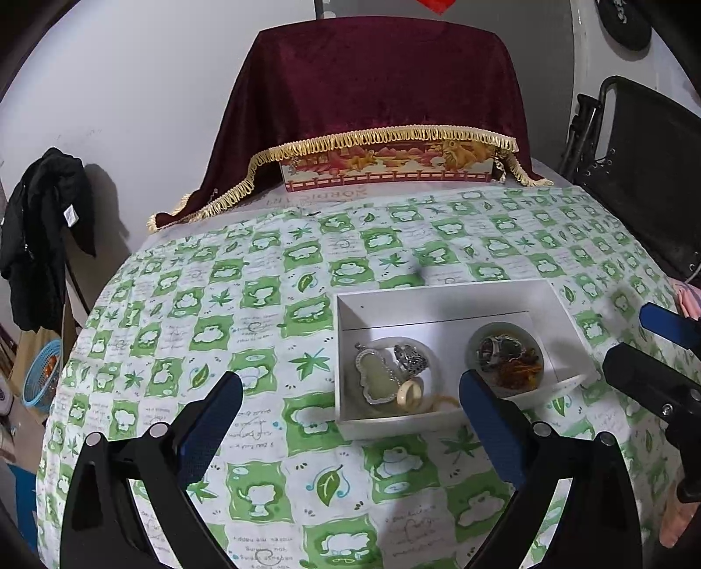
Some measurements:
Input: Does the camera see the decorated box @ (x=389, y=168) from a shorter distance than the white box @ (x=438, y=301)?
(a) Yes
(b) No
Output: (b)
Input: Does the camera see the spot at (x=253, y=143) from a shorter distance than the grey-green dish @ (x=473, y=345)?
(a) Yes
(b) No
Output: (b)
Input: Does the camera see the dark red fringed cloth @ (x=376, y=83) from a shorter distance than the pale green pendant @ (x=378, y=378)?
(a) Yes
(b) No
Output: (b)
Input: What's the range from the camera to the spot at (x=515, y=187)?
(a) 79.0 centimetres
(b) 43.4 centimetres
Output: (b)
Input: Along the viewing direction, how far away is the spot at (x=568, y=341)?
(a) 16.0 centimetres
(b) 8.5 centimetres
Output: (a)
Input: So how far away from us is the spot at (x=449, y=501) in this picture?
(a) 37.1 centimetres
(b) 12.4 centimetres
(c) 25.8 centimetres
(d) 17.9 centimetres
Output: (b)
